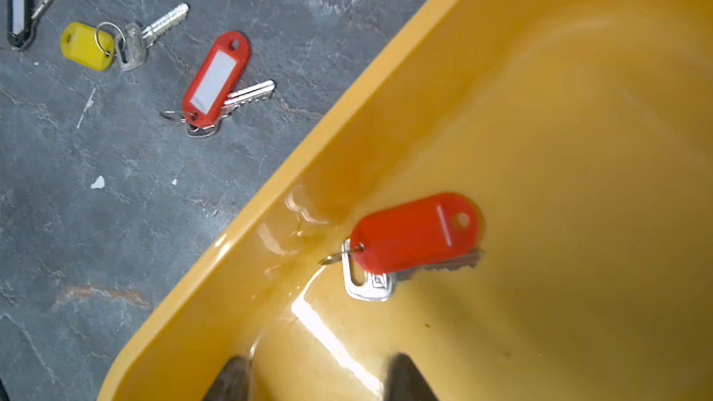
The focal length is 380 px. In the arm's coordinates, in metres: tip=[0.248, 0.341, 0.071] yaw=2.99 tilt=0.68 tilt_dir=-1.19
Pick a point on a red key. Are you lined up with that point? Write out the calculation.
Red key: pixel (427, 231)
Spot straight below the gripper: (376, 305)
Offset right in the image: about 0.020 m
Offset up in the image: about 0.027 m
Image right, in the arm's axes = (cos(yaw), sin(yaw)) = (cos(2.99), sin(2.99)) = (-0.989, 0.151)
Image up, in the arm's axes = (-sin(yaw), cos(yaw)) = (-0.151, -0.989)
Move = offset right * image right + offset up * image up = 0.020 * (-0.989, 0.151) + 0.027 * (-0.151, -0.989) = (-0.024, -0.024) m
Target = tip + move = (0.248, 0.341) + (-0.024, -0.024) = (0.224, 0.317) m
Length of the move = sqrt((-0.024)^2 + (-0.024)^2) = 0.034 m
Lined up (within 0.02 m)? 0.034 >= 0.02, so no
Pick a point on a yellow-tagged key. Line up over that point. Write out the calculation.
Yellow-tagged key: pixel (82, 50)
Spot straight below the gripper: (376, 305)
Offset right in the image: about -0.181 m
Offset up in the image: about 0.120 m
Image right, in the arm's axes = (cos(yaw), sin(yaw)) = (cos(2.99), sin(2.99)) = (-0.989, 0.151)
Image up, in the arm's axes = (-sin(yaw), cos(yaw)) = (-0.151, -0.989)
Move = offset right * image right + offset up * image up = -0.181 * (-0.989, 0.151) + 0.120 * (-0.151, -0.989) = (0.161, -0.146) m
Target = tip + move = (0.248, 0.341) + (0.161, -0.146) = (0.409, 0.195) m
Length of the move = sqrt(0.161^2 + (-0.146)^2) = 0.217 m
Lined up before the move (within 0.02 m)? 0.217 >= 0.02, so no
